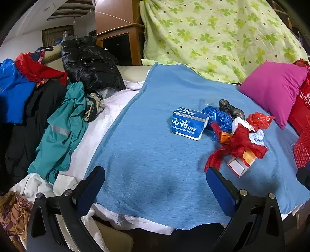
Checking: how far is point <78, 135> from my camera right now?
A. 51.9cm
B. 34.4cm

B.

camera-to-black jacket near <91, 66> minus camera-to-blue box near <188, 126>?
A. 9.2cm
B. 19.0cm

B.

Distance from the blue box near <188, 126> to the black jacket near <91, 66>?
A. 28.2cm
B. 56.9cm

B.

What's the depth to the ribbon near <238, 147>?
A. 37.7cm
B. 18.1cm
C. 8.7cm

B.

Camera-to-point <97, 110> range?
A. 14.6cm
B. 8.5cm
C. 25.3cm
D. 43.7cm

D.

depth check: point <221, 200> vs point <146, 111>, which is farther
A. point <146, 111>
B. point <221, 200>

A.

